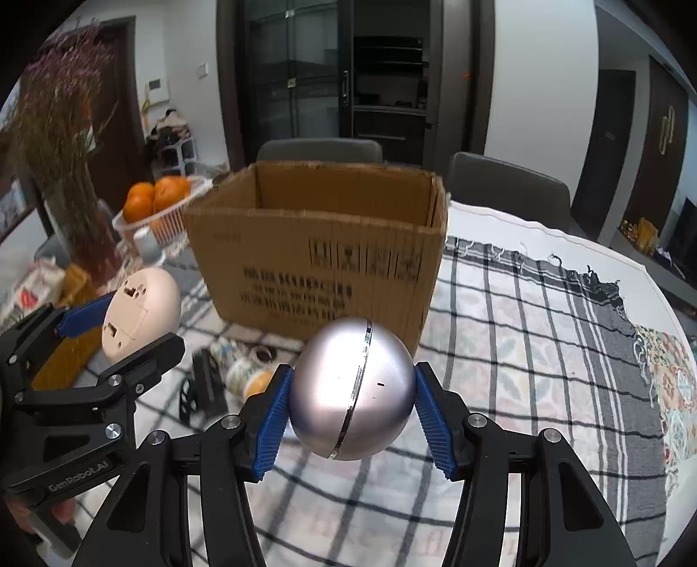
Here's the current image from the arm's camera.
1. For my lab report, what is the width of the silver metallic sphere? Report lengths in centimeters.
5.0 centimetres
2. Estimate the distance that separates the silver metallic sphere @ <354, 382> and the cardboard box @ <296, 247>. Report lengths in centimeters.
12.8 centimetres
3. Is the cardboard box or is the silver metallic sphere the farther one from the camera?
the cardboard box
